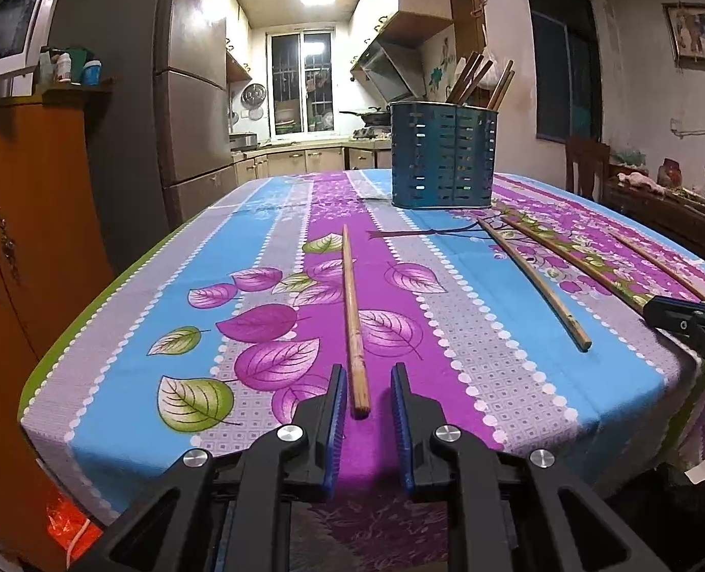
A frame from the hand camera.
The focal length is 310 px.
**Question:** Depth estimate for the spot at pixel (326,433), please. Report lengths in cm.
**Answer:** That's 8.0 centimetres.

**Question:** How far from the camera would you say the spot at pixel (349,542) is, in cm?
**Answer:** The spot at pixel (349,542) sits about 9.4 centimetres away.

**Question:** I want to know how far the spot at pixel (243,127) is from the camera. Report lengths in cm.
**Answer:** Its depth is about 305.5 centimetres.

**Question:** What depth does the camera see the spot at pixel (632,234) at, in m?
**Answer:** I'd estimate 0.325 metres.

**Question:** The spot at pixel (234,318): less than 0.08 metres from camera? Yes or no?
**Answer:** No

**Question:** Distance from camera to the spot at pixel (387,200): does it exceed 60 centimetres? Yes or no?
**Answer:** No

